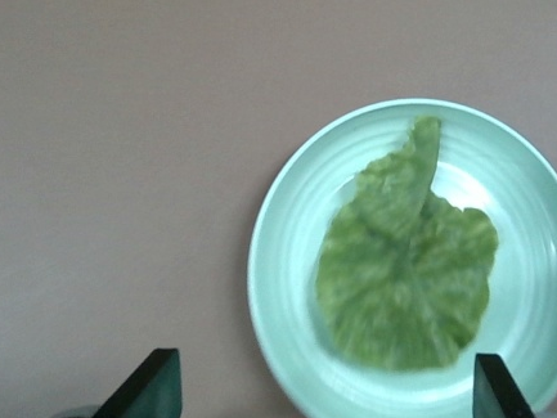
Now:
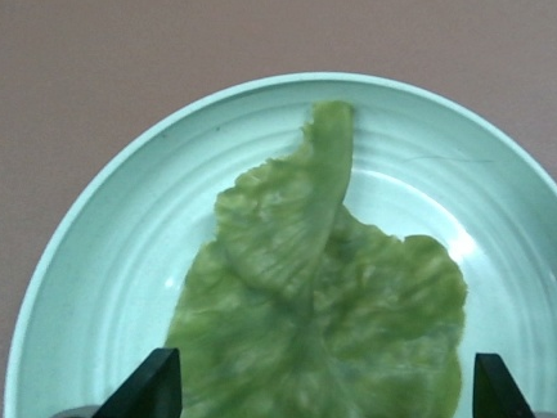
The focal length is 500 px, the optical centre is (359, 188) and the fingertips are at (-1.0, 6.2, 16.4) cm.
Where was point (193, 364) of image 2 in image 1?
[338, 272]
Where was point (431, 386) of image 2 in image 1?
[471, 298]
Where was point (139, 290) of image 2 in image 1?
[304, 225]
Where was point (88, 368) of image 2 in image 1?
[277, 269]
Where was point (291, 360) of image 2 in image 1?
[392, 275]
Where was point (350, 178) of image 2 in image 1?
[436, 169]
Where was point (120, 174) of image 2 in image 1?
[301, 158]
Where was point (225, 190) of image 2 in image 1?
[361, 171]
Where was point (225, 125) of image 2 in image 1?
[359, 127]
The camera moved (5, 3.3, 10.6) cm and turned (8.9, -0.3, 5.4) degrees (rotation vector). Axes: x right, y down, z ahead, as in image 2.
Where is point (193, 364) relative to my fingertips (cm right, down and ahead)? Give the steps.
In image 1: (338, 272)
Lens distortion: small
With the camera's turn undone = (338, 272) rotated by (-8.9, 0.3, -5.4) degrees = (352, 356)
Disparity in x = 352 − 193 = 159 px
Pixels from centre = 352 − 359 = -7 px
Depth = (focal length × move right − pixels from centre × move ahead) ÷ disparity = (500 × 5 − (-7) × 10.6) ÷ 159 = (2500 − (-74.2)) ÷ 159 = 2574.2 ÷ 159 = 16.2 cm
Right of the camera = (x − centre x) × depth ÷ focal length = (193 − 359) × 16.2 ÷ 500 = -5.4 cm
Down from the camera = (y − centre y) × depth ÷ focal length = (364 − 188) × 16.2 ÷ 500 = 5.7 cm
Offset = (right, down, depth) − fingertips = (-5.4, 5.7, 16.2) − (-1.0, 6.2, 16.4) = (-4.4, -0.5, -0.2) cm
If I closed now, would that point be between the fingertips? maybe
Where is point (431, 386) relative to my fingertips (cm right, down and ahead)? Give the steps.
In image 1: (471, 298)
Lens distortion: small
With the camera's turn undone = (471, 298) rotated by (-8.9, 0.3, -5.4) degrees = (493, 371)
Disparity in x = 493 − 431 = 62 px
Pixels from centre = 493 − 359 = 134 px
Depth = (focal length × move right − pixels from centre × move ahead) ÷ disparity = (500 × 5 − 134 × 10.6) ÷ 62 = (2500 − 1420.4) ÷ 62 = 1079.6 ÷ 62 = 17.4 cm
Right of the camera = (x − centre x) × depth ÷ focal length = (431 − 359) × 17.4 ÷ 500 = 2.5 cm
Down from the camera = (y − centre y) × depth ÷ focal length = (386 − 188) × 17.4 ÷ 500 = 6.9 cm
Offset = (right, down, depth) − fingertips = (2.5, 6.9, 17.4) − (-1.0, 6.2, 16.4) = (3.5, 0.7, 1.0) cm
If I closed now, would that point be between the fingertips? maybe
